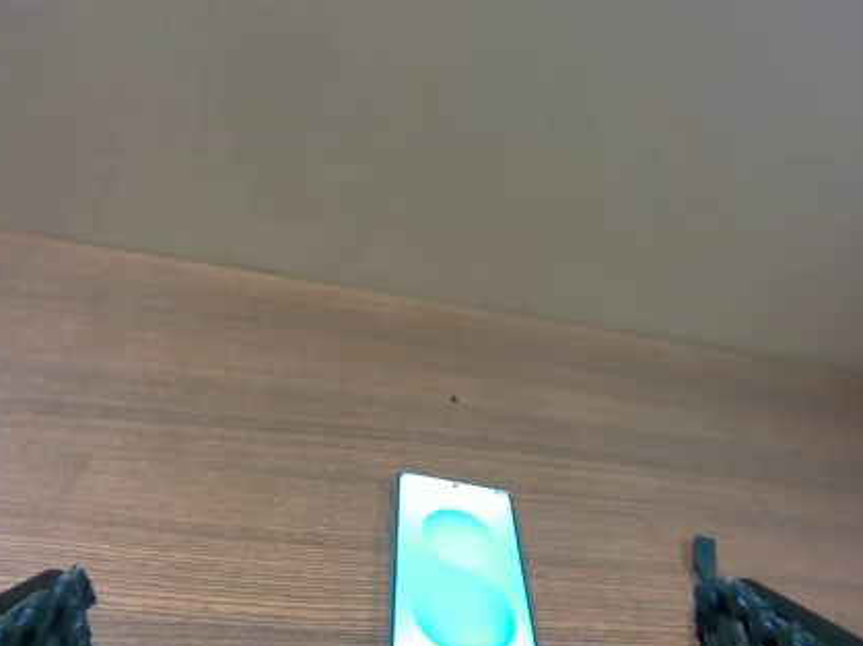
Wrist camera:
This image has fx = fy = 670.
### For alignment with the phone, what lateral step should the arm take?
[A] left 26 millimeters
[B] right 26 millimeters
[B]

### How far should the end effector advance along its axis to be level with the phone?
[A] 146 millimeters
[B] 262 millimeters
[A]

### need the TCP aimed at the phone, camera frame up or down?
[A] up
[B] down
[B]

